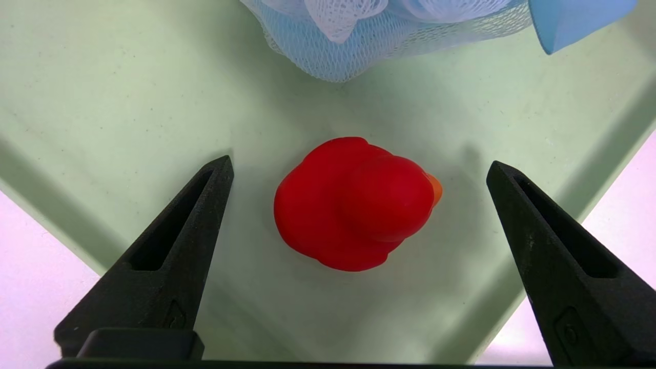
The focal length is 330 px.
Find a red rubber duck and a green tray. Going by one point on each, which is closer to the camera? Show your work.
Red rubber duck: at (354, 202), depth ≈ 10.1 cm
Green tray: at (102, 102), depth ≈ 12.2 cm
Compare the depths: 10.1 < 12.2
Closer: red rubber duck
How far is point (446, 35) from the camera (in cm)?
10.0
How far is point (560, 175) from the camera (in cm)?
14.5
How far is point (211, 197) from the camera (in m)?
0.099
